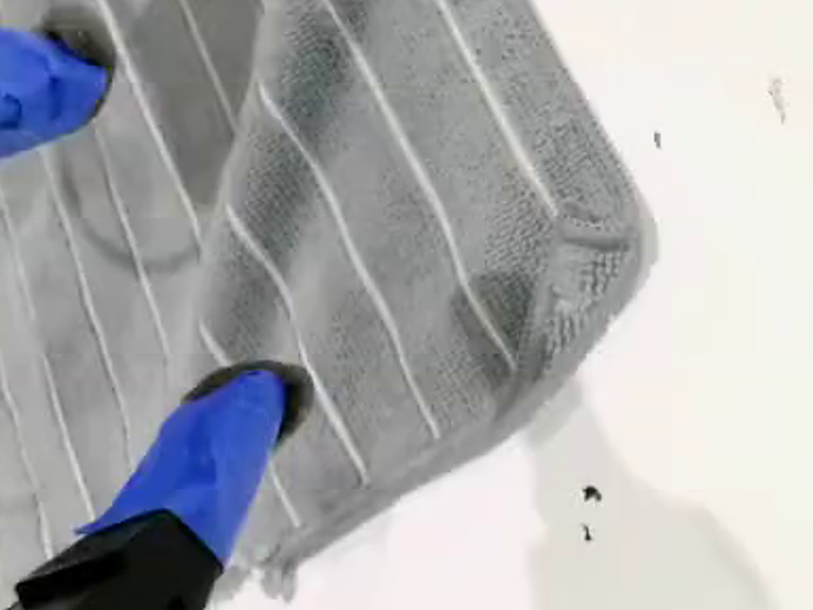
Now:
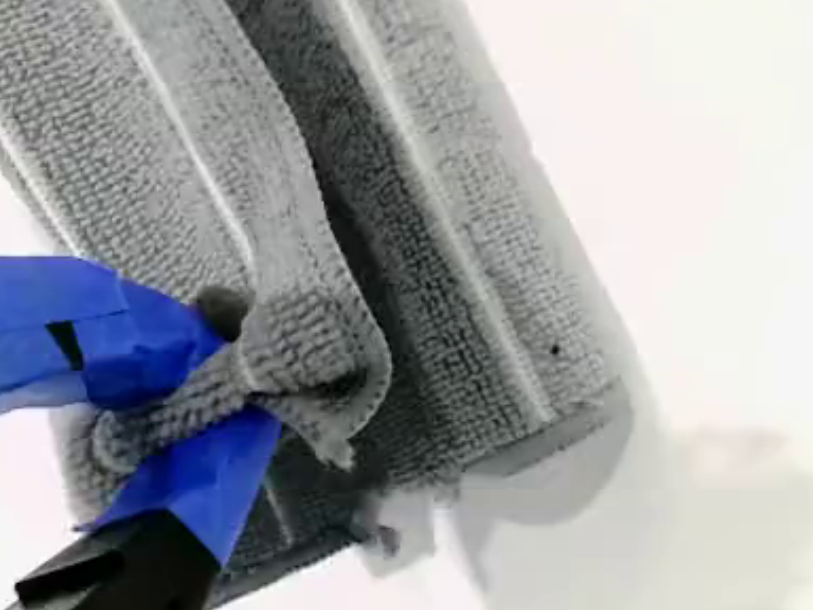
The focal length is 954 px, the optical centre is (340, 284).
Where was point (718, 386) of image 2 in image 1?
out of view
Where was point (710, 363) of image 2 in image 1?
out of view
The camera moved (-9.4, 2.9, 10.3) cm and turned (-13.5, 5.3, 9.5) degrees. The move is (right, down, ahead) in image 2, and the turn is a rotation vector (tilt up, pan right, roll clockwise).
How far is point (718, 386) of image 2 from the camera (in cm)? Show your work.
Same point in image 1: out of view, so can't triangulate
Depth ≈ 16.2 cm
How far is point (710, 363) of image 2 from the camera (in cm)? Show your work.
Same point in image 1: out of view, so can't triangulate
Depth ≈ 16.1 cm
